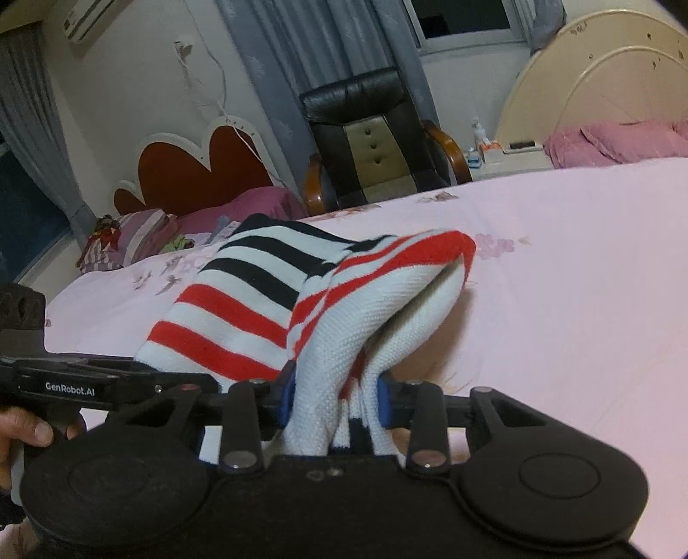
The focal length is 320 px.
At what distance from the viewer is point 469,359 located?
0.590ft

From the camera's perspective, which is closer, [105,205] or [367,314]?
[367,314]

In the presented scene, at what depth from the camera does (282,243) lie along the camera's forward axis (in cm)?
21.6

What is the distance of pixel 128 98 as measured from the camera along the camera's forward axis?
140.9cm

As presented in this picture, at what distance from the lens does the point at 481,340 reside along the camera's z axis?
18.6cm

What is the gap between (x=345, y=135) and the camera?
1162mm

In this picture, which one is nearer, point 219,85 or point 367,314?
point 367,314

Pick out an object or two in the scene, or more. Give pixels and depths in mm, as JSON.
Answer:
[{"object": "black chair", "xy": [370, 138], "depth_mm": 1165}]

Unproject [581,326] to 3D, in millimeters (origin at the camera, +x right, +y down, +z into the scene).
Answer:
(154, 20, 160)

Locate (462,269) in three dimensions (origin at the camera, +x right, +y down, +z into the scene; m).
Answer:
(0.057, -0.011, 0.139)

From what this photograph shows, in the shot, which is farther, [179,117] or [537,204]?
[179,117]

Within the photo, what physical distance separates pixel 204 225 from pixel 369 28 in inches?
49.73

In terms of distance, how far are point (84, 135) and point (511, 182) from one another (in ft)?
8.775

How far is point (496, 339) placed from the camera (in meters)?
0.182

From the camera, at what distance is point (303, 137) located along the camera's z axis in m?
1.376

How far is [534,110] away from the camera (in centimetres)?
110.0

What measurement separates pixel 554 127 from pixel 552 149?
0.176m

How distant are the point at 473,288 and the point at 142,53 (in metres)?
2.129
